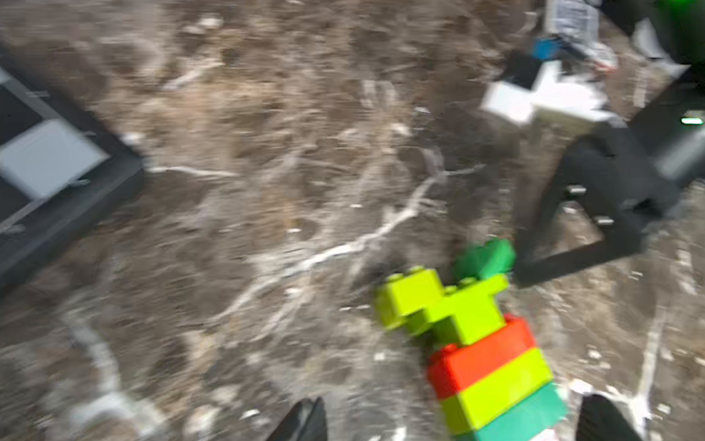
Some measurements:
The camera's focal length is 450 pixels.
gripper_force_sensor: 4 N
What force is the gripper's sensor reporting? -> 4 N
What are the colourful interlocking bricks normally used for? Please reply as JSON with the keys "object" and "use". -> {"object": "toy building bricks", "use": "snapping together to build models and shapes"}
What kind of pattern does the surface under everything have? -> It has a brown, mottled, marble-like pattern with pale veins running through it.
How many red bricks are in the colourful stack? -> There is one red brick in the stack.
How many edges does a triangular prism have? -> A triangular prism has nine edges.
How far from the camera would you say the red block at (491, 368) is? Tell me briefly. -> About 0.269 m from the camera.
